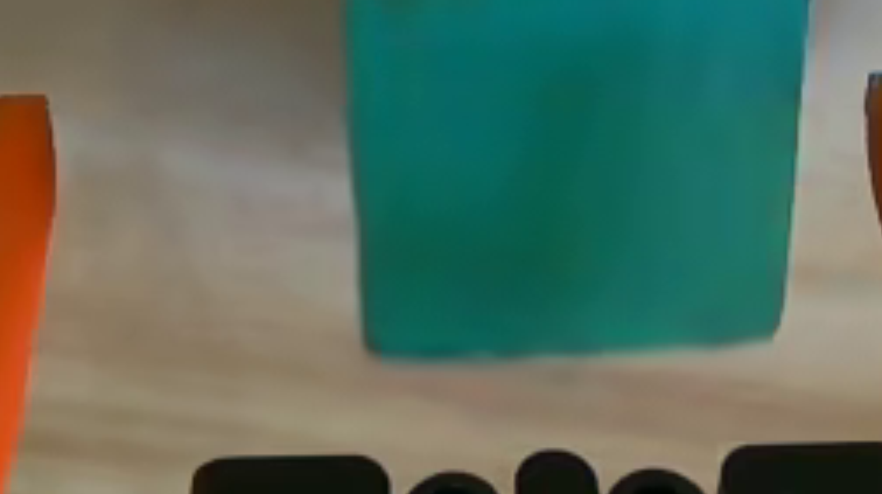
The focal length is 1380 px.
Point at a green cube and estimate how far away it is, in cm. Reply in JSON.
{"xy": [572, 82], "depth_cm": 11.9}
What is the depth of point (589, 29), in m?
0.117
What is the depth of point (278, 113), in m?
0.167
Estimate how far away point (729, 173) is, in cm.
12.4
